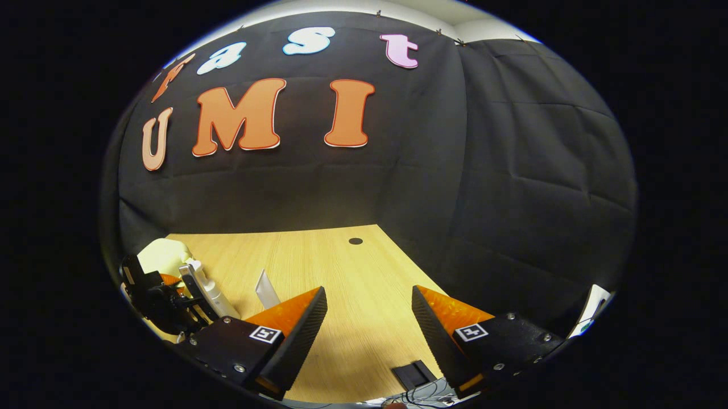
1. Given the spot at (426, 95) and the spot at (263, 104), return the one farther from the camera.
The spot at (426, 95)
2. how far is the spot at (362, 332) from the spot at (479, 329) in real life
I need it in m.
About 0.307 m
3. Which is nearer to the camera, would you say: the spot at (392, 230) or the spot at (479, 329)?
The spot at (479, 329)
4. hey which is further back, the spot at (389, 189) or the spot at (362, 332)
The spot at (389, 189)
